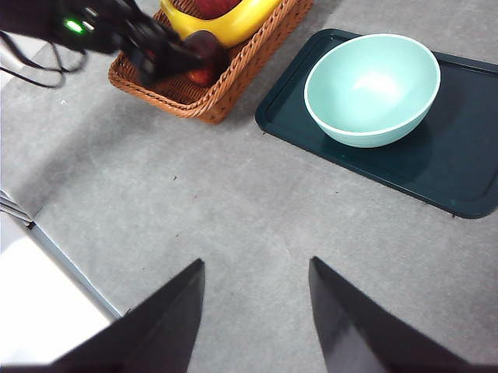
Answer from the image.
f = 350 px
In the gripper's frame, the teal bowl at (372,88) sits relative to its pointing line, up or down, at 3.2 cm up.
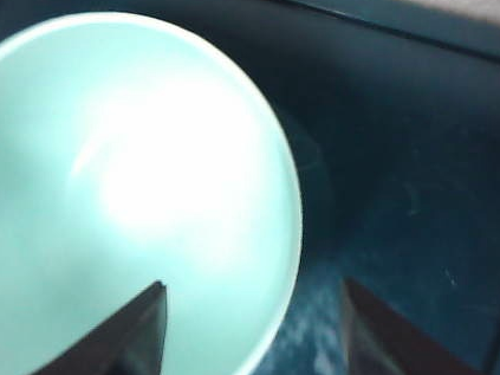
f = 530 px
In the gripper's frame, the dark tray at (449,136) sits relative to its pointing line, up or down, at 1.6 cm up.
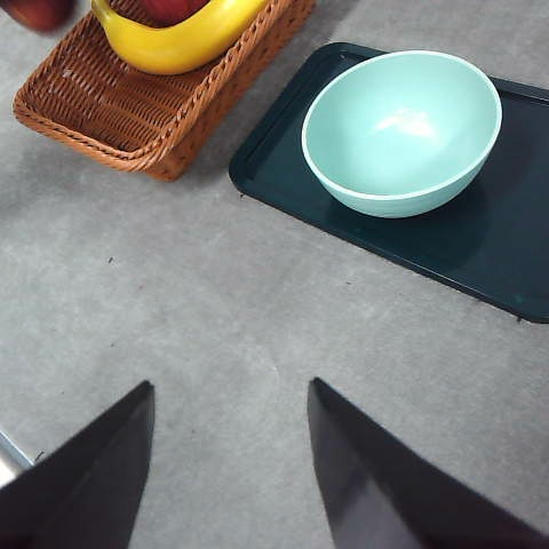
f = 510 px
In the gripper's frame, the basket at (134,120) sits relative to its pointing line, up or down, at 3.0 cm up.
